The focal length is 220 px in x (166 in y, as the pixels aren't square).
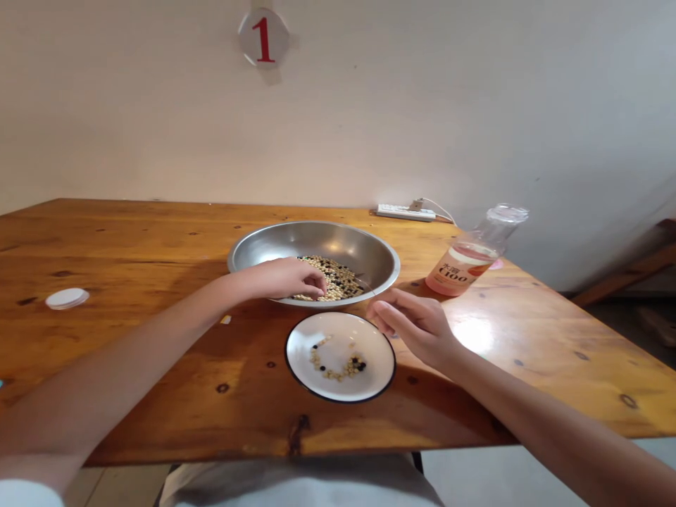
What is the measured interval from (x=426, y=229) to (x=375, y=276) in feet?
1.124

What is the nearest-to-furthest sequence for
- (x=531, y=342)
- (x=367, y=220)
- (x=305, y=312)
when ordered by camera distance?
1. (x=305, y=312)
2. (x=531, y=342)
3. (x=367, y=220)

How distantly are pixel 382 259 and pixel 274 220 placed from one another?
355 mm

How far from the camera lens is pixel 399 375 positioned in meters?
0.256

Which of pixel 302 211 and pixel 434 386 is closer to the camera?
pixel 434 386

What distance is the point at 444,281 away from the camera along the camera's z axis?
0.384 meters

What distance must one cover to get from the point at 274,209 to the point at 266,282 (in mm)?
490

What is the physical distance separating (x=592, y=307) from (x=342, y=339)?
175.8 centimetres

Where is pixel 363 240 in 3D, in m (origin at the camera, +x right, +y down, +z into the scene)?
(0.040, -0.029, 0.377)

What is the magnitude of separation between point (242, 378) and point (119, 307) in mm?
222

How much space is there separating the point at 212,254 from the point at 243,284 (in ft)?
0.842

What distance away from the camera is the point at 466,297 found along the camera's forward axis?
0.404 metres

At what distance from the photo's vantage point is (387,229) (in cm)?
61.8

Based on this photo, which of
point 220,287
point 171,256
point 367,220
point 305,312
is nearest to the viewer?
point 220,287

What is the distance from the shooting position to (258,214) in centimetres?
60.7

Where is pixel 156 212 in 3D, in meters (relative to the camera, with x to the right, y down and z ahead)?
(-0.492, -0.149, 0.544)

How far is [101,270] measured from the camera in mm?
327

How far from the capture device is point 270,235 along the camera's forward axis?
0.376 metres

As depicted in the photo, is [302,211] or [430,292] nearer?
[430,292]

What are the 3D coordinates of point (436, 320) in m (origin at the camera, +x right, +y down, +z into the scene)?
(0.085, 0.078, 0.206)

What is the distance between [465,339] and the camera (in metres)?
0.326

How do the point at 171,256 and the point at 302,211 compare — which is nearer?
the point at 171,256

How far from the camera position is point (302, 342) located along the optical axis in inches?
9.89
